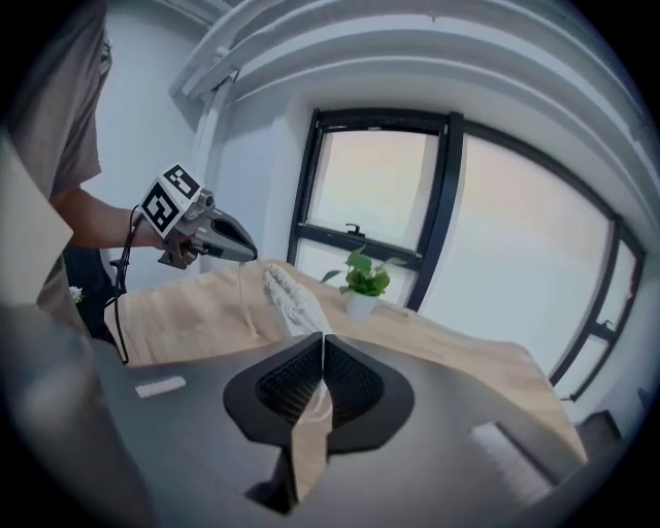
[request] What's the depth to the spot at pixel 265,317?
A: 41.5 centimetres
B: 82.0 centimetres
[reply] A
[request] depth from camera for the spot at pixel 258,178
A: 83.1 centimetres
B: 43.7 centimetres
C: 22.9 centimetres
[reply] A
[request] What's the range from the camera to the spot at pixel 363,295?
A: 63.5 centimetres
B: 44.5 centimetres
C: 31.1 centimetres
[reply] B
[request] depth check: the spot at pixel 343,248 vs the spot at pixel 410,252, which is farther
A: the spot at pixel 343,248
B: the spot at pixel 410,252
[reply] A
